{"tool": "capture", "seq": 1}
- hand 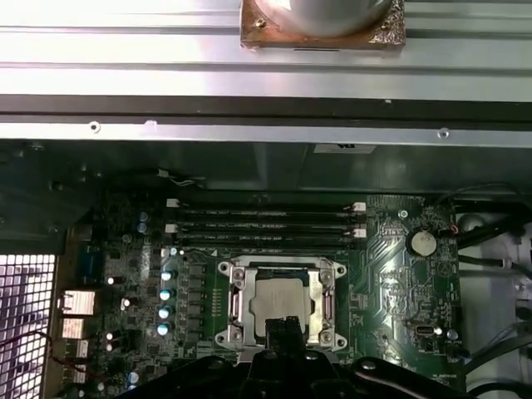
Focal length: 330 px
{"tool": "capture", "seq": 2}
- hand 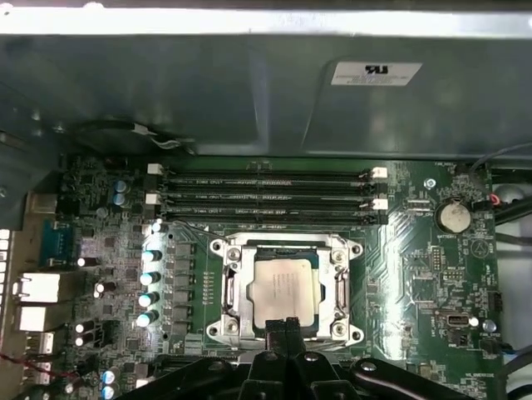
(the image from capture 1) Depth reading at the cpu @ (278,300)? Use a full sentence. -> The range from the camera to the cpu @ (278,300) is 0.255 metres.
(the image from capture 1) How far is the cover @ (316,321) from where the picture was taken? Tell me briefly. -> The camera is separated from the cover @ (316,321) by 0.254 metres.
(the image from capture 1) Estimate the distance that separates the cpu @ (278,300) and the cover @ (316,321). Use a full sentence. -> The 3D distance between the cpu @ (278,300) and the cover @ (316,321) comes to 0.033 metres.
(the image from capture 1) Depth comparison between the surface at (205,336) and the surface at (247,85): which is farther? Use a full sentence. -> Of the surface at (205,336) and the surface at (247,85), the one farther from the camera is the surface at (247,85).
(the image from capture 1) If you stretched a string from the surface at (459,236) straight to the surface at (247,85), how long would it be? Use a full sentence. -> The surface at (247,85) lies at a distance from the surface at (459,236) of about 0.235 metres.
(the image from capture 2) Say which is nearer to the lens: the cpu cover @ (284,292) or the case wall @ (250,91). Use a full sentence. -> In the depth comparison of the cpu cover @ (284,292) and the case wall @ (250,91), the closer one is the case wall.
